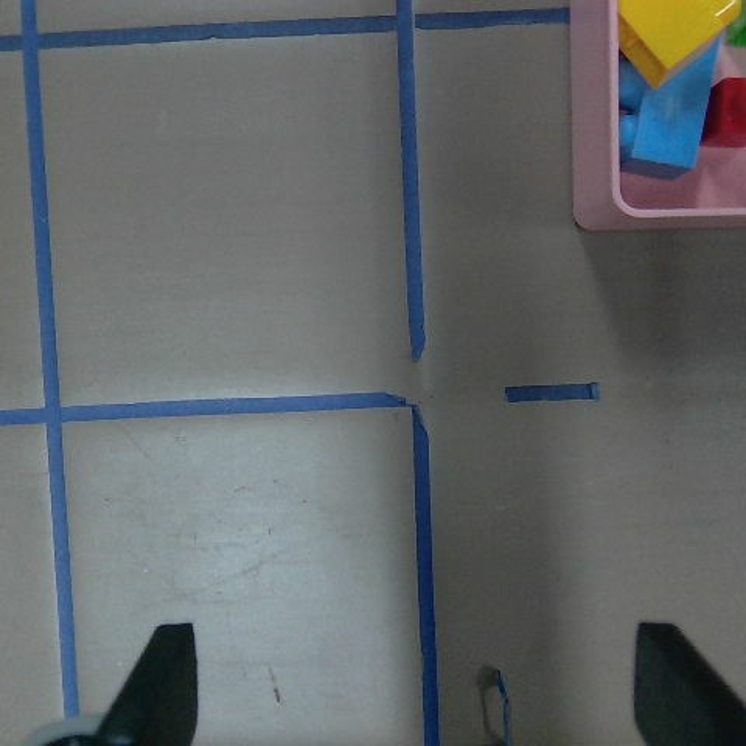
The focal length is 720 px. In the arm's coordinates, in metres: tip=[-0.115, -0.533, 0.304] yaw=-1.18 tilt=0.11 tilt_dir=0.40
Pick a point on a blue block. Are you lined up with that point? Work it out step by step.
Blue block: at (662, 117)
Where the gripper would land: (389, 461)
Offset right in the picture ≈ 0.165 m
Offset up in the picture ≈ 0.206 m
Picture right, in the arm's axes = (cos(yaw), sin(yaw)) = (cos(-1.18), sin(-1.18)) = (0.381, -0.925)
Picture up, in the arm's axes = (-sin(yaw), cos(yaw)) = (0.925, 0.381)
Move = offset right · picture right + offset up · picture up = 0.165 · (0.381, -0.925) + 0.206 · (0.925, 0.381) = (0.253, -0.074) m
Target = tip + move = (-0.115, -0.533) + (0.253, -0.074) = (0.138, -0.607) m
Length of the move = √(0.253² + (-0.074)²) = 0.264 m
Lined up (within 0.02 m)? 0.264 ≥ 0.02, so no
